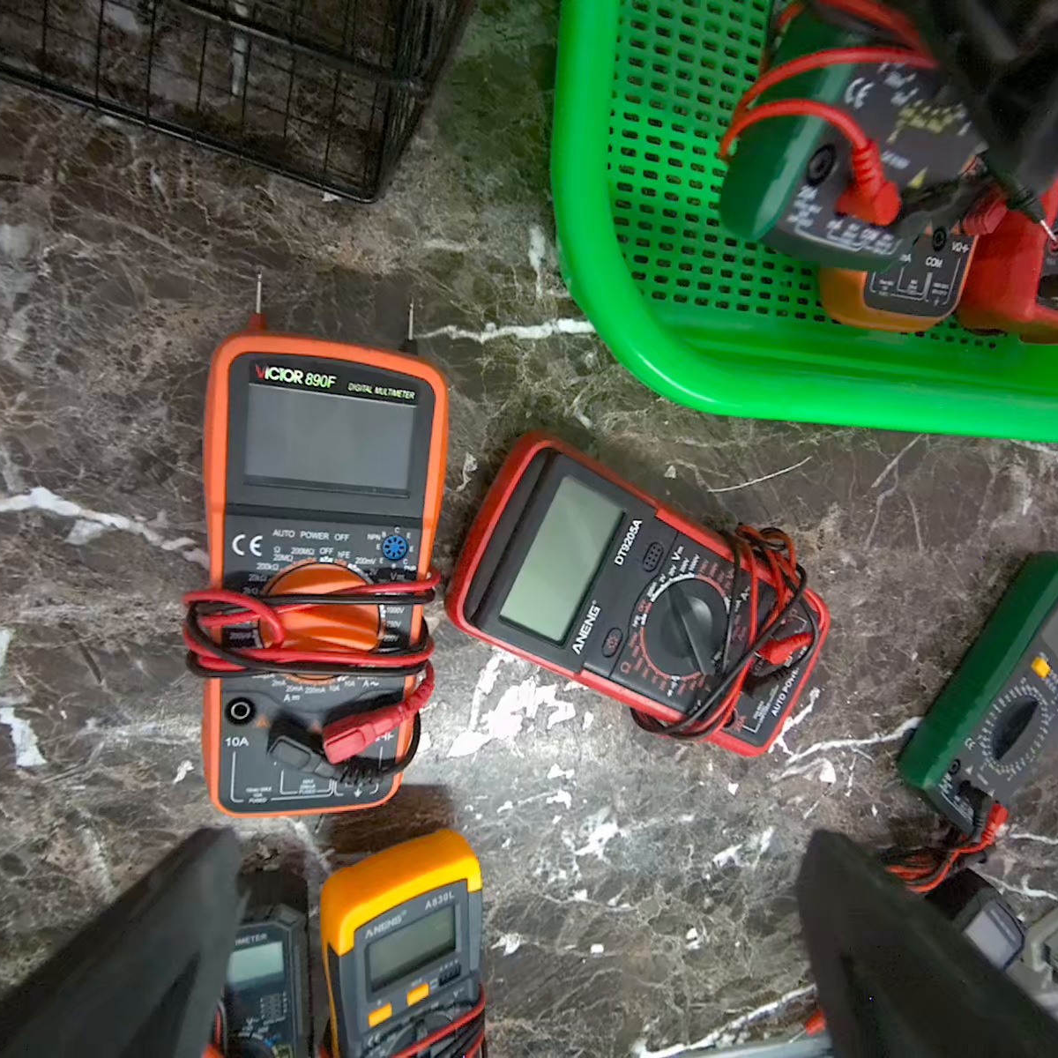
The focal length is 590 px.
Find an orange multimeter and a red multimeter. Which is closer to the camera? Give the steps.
Orange multimeter: at (323, 416), depth ≈ 20.2 cm
Red multimeter: at (681, 619), depth ≈ 27.2 cm
Compare the depths: 20.2 < 27.2
Closer to the camera: orange multimeter
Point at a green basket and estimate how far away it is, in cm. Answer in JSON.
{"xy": [699, 306], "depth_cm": 27.8}
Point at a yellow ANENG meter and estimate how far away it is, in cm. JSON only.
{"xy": [399, 905], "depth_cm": 24.9}
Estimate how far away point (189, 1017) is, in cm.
8.0
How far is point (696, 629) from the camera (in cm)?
27.1
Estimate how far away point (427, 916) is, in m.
0.258
